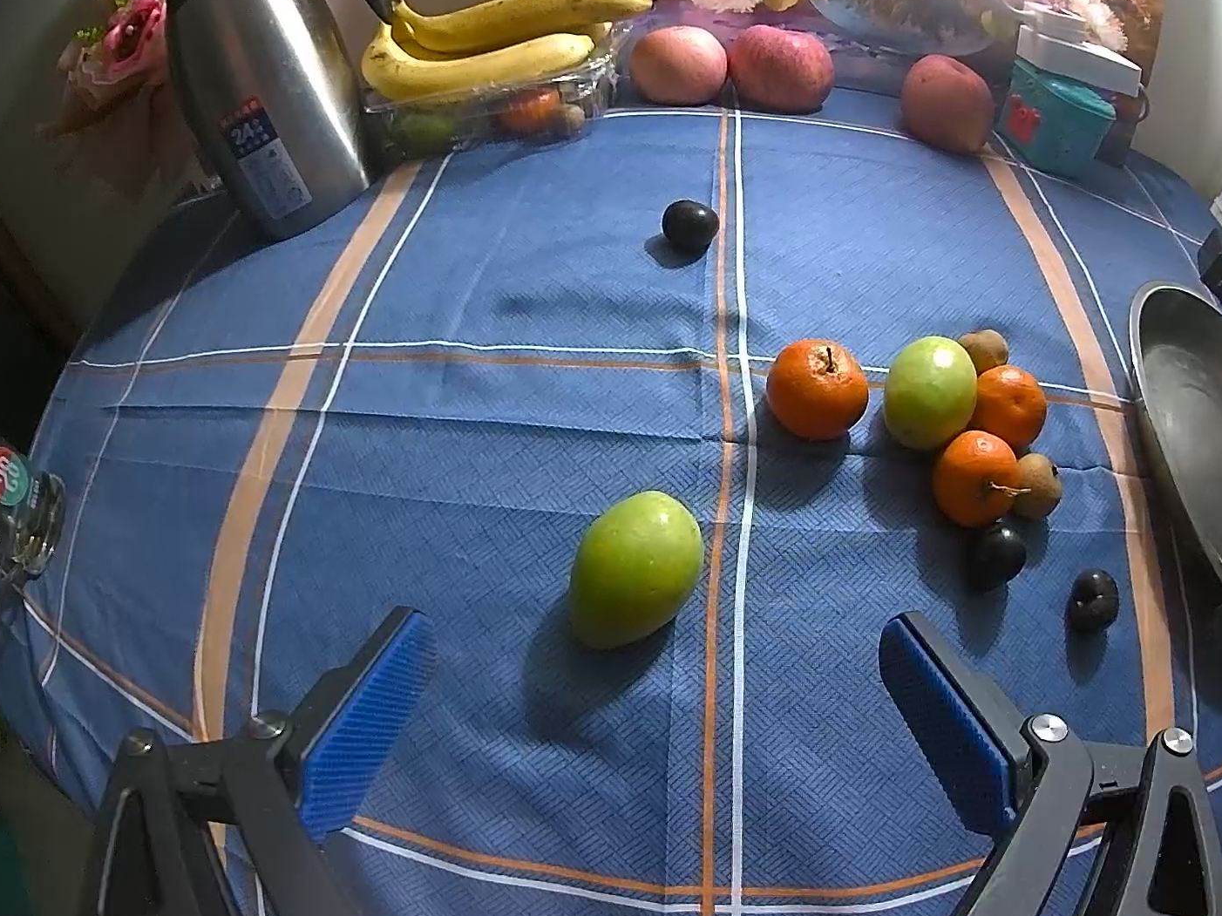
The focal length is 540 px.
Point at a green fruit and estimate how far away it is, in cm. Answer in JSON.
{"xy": [635, 582], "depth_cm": 15.7}
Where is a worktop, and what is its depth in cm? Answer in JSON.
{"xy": [487, 295], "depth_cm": 25.4}
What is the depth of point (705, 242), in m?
0.257
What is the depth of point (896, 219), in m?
0.271
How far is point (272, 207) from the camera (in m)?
0.281
